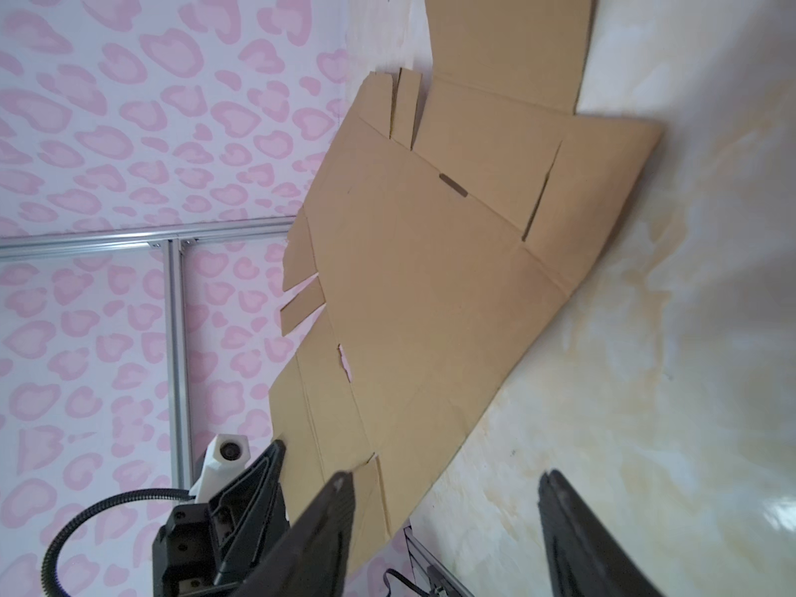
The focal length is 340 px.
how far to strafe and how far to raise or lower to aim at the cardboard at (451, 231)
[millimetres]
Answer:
Right 7 millimeters / up 30 millimeters
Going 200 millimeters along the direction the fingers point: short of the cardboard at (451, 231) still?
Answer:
No
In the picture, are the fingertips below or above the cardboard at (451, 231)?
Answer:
Below
